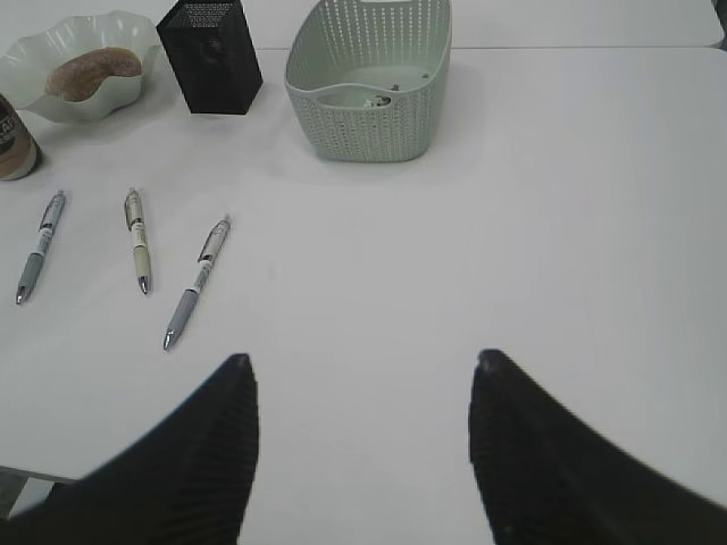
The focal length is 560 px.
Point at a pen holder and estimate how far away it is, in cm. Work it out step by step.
Location: (206, 34)
Endpoints: (172, 68), (252, 45)
Size in pixels = √((252 − 172)² + (68 − 45)²) = 83 px
True size ≈ 9.4 cm
Depth = focal length × true size ÷ size in pixels = 560 × 9.4 ÷ 83 = 63.4 cm
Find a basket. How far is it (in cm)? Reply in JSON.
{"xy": [367, 67], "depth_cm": 69.1}
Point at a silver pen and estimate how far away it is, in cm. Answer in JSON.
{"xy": [212, 244], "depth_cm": 51.2}
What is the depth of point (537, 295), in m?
0.444
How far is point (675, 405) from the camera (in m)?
0.374
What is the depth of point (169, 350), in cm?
45.2
